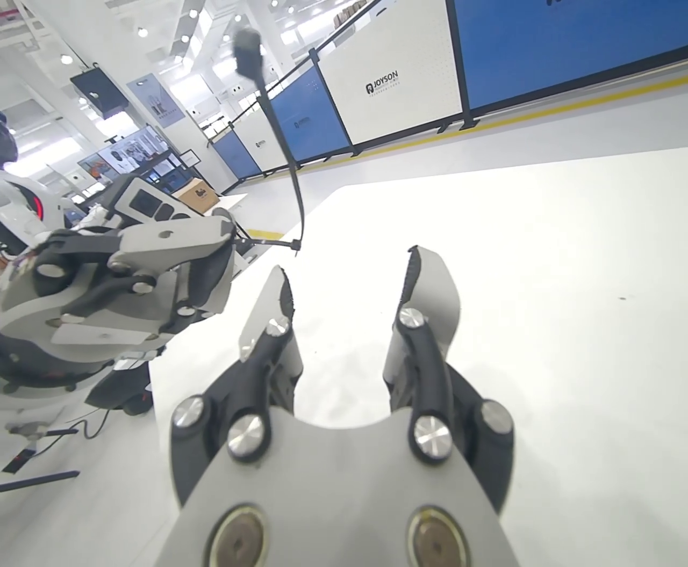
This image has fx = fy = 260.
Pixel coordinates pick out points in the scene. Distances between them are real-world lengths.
Euclidean distance the point at [449, 139] to the point at [634, 288]: 2.31 metres.
the point at [449, 139] distance from viewpoint: 2.09 metres.
depth at the point at [303, 108]: 2.97 metres.
the point at [470, 86] depth value: 1.97 metres.
estimated depth of the point at [535, 393]: 0.17 metres.
the point at [577, 465] depth from viewpoint: 0.14 metres.
